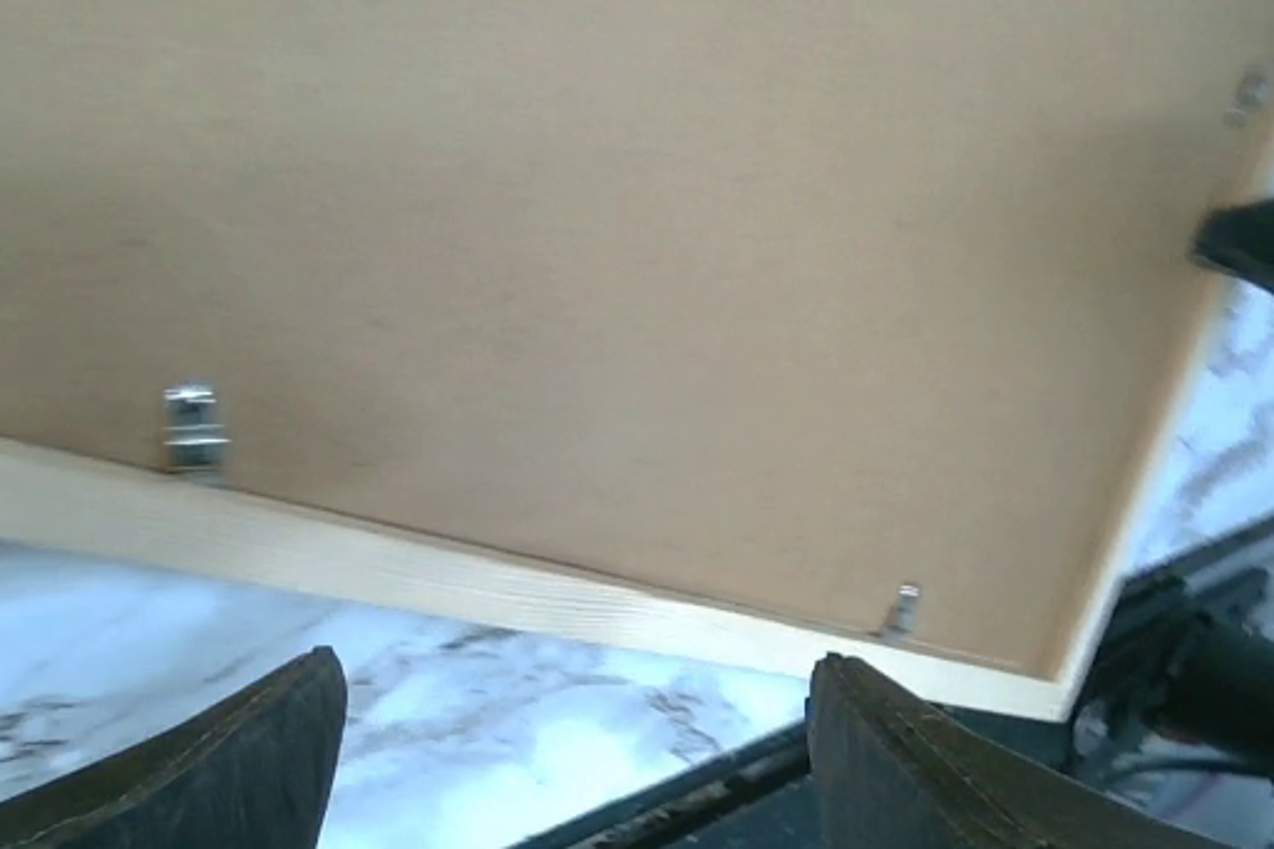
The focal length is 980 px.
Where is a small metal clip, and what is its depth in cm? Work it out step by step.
Position in the image: (194, 433)
Edges: (196, 383), (196, 477)
Size in the image = 477 - 383 = 94 px
Physical size ≈ 1.8 cm
Distance from the camera = focal length × physical size / size in the image = 980 × 1.8 / 94 = 18.8 cm
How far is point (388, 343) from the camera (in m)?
0.202
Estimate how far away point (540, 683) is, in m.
0.260
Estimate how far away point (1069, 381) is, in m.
0.345
